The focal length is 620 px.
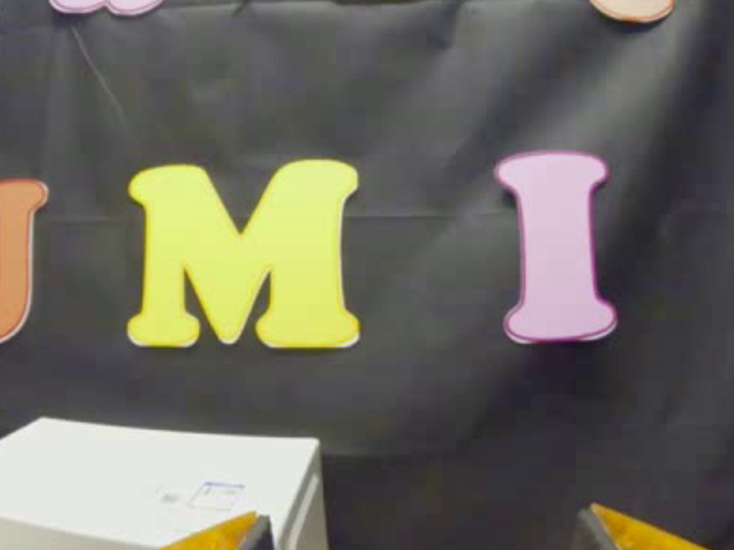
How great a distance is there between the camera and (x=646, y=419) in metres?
0.84

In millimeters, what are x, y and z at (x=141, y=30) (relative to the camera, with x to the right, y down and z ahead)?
(-383, -464, 876)

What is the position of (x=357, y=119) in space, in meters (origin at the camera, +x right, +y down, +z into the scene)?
(-0.016, -0.269, 0.880)

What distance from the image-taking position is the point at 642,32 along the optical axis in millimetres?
818

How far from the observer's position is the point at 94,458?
0.69 meters

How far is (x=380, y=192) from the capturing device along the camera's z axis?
0.88 m

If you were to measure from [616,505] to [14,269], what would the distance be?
110.3 centimetres

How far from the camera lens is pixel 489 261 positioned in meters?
0.86

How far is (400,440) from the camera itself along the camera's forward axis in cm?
88.4

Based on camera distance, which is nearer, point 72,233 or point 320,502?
point 320,502

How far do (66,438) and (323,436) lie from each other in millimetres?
395

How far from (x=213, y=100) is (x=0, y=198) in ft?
1.38

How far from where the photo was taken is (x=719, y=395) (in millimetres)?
811

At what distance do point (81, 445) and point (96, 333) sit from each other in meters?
0.24

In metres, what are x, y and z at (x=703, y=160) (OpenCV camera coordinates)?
(0.520, -0.207, 0.809)

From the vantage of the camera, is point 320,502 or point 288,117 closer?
point 320,502

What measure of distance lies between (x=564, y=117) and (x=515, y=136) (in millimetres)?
84

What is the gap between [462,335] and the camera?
86.8cm

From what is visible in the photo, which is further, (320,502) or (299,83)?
(299,83)

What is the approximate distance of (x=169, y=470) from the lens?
0.67 m

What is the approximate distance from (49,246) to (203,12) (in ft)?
1.66
